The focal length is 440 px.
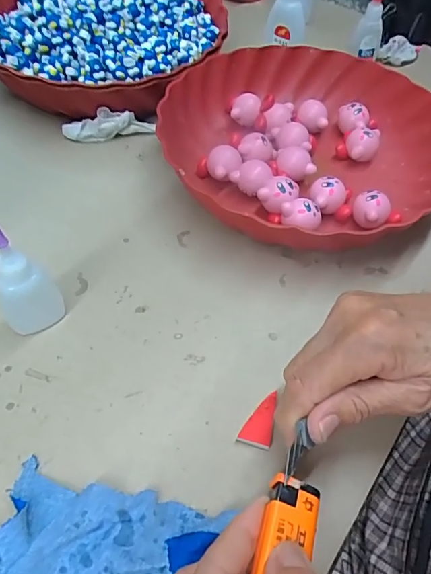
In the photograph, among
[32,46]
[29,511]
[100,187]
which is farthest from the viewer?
[32,46]

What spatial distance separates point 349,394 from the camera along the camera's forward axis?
0.21 meters

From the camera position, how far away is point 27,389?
0.27m

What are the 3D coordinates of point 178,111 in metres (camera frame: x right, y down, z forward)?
(-0.032, -0.154, 0.393)

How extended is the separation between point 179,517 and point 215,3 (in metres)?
0.49

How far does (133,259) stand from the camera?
336mm

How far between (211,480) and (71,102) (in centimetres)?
33.5

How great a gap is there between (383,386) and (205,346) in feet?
0.39

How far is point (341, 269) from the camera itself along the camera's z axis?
0.33 m

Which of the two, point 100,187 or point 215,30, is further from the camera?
point 215,30

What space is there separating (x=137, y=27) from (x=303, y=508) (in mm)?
444

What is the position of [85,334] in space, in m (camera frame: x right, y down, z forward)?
(-0.085, 0.032, 0.294)

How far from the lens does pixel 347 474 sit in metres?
0.24

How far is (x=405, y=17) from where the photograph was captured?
55.7cm

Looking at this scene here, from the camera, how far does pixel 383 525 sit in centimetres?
29.3

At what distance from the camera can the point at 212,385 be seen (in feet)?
0.90

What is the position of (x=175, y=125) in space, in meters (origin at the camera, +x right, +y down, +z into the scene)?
(-0.034, -0.139, 0.385)

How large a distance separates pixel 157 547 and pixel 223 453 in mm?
58

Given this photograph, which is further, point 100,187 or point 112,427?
point 100,187

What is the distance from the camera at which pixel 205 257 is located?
333mm

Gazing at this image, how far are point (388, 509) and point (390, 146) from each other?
1.037 ft

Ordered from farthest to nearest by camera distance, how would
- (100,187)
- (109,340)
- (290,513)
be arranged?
(100,187)
(109,340)
(290,513)

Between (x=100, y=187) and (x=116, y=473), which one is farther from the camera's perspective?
(x=100, y=187)
